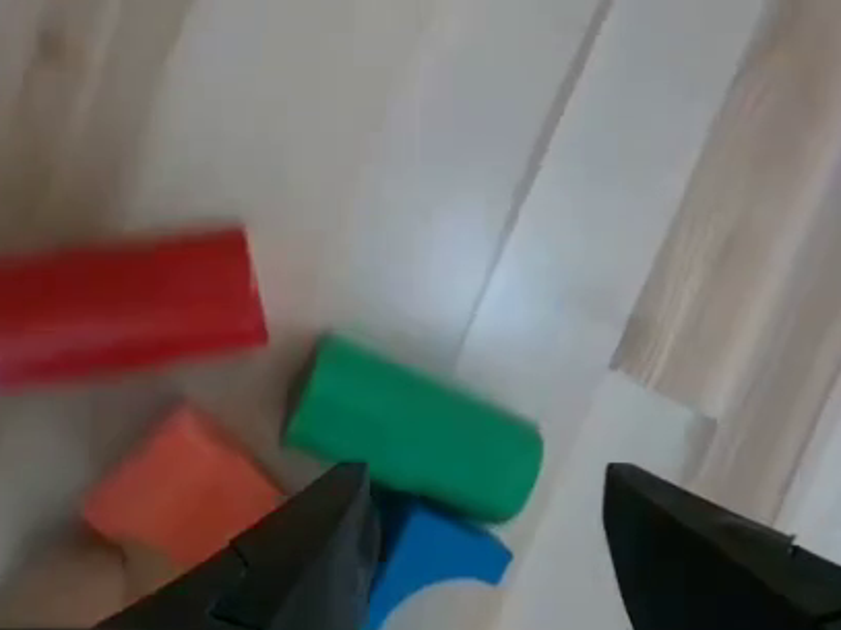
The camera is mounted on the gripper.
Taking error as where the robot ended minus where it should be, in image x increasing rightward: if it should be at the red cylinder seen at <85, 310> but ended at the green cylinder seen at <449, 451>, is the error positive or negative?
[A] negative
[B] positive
[B] positive

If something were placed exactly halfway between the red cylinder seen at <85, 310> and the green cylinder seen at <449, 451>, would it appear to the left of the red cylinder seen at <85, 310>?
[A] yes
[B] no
[B] no

